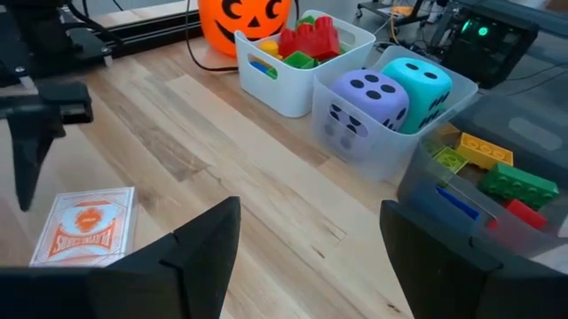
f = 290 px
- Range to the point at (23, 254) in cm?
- approximately 24.0cm
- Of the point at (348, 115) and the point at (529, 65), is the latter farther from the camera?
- yes
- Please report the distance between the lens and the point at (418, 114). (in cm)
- approximately 36.7cm
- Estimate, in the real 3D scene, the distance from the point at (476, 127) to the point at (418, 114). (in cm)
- approximately 9.9cm
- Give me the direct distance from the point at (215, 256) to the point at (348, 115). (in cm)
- approximately 26.9cm
